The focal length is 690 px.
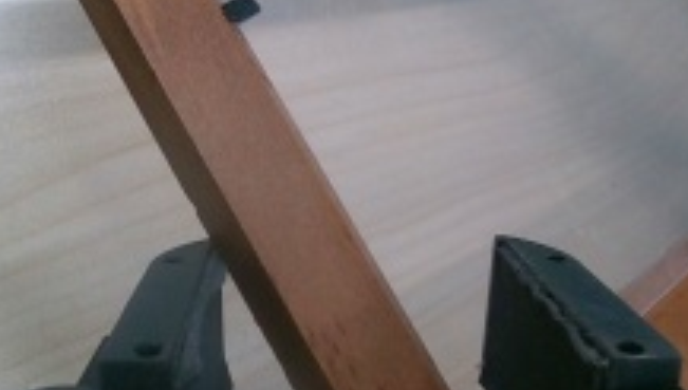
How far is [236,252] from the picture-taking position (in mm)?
93

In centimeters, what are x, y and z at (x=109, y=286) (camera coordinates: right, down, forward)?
(-5.2, 2.0, 14.8)

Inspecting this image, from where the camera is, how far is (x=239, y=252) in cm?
9.3

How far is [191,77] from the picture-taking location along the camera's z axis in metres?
0.100

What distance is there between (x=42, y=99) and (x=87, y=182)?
0.090ft

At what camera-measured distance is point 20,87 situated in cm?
17.2

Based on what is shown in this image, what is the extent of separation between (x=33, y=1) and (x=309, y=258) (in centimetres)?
14.3

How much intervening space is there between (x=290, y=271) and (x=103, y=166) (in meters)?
0.094

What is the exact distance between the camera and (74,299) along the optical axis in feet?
0.465

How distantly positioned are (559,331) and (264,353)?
92 millimetres

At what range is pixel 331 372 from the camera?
8.7 centimetres

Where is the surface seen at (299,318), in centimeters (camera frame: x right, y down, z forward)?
(-0.6, 1.6, 8.9)

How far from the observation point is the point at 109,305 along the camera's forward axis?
0.145 meters

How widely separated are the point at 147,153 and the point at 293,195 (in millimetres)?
90

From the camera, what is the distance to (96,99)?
18.1 cm

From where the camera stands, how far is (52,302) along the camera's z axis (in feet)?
0.456

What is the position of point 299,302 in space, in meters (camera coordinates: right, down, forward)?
(-0.006, 0.014, 0.090)

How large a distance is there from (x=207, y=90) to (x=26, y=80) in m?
0.097
